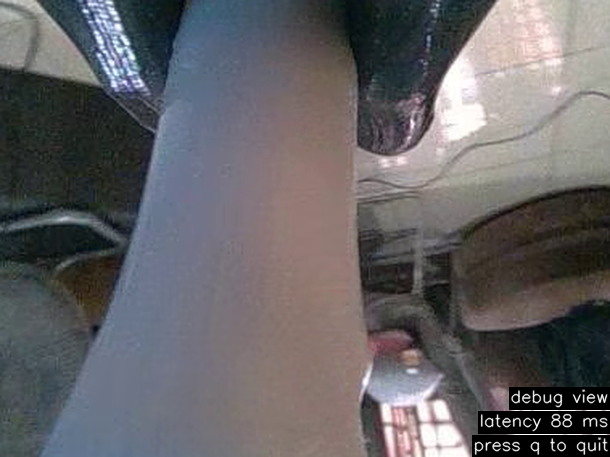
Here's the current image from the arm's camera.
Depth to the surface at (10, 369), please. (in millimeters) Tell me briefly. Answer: 1146 millimetres.
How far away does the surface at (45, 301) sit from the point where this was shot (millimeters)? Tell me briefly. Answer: 1172 millimetres, roughly.
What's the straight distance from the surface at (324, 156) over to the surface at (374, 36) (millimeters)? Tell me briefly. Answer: About 14 millimetres, straight-line.
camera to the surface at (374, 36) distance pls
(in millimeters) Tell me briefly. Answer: 64 millimetres or so.
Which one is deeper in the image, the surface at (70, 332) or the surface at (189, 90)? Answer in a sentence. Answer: The farther one is the surface at (70, 332).
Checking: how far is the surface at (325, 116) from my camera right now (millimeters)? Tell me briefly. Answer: 63 millimetres, roughly.
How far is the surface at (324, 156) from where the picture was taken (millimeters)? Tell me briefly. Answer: 61 millimetres.
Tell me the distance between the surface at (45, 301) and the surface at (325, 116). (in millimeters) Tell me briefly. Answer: Somewhere around 1205 millimetres.
